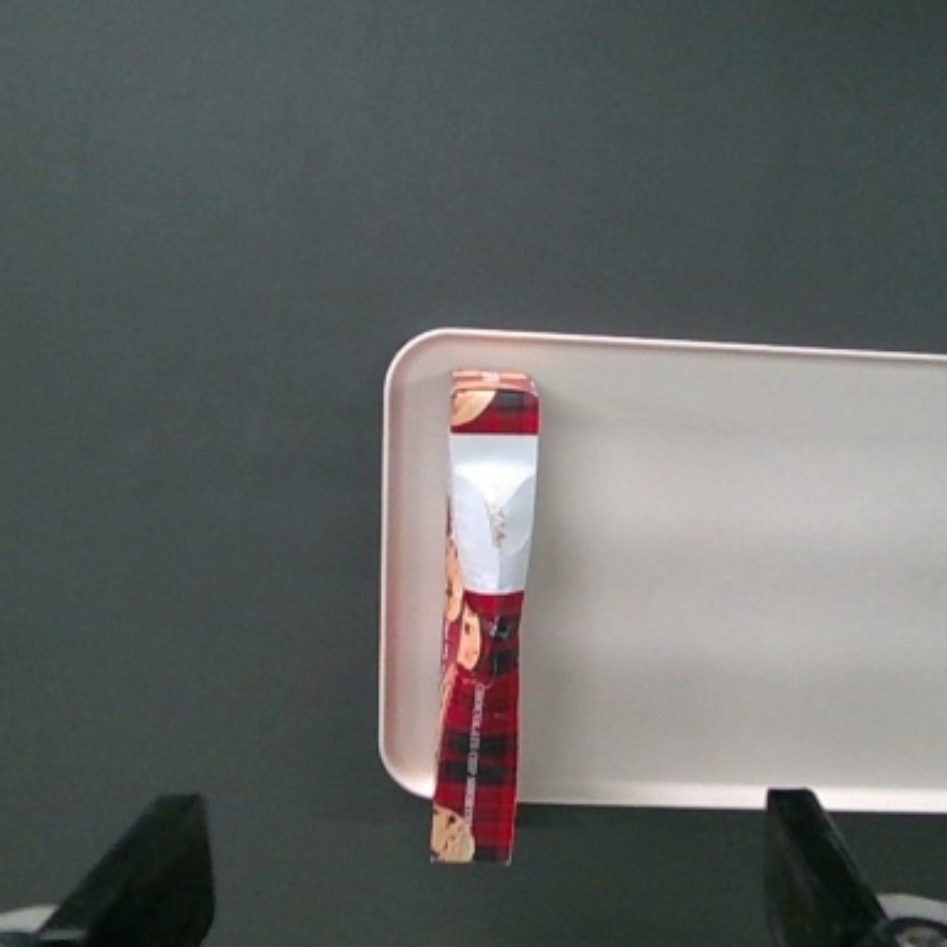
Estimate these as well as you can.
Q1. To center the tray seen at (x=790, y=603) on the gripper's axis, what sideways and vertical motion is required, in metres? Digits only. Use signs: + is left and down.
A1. (-0.143, 0.066)

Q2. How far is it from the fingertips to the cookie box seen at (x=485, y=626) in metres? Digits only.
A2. 0.264

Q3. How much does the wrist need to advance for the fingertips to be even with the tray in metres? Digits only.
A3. 0.342

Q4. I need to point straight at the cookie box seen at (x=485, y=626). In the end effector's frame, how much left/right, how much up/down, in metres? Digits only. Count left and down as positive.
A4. (0.015, 0.052)

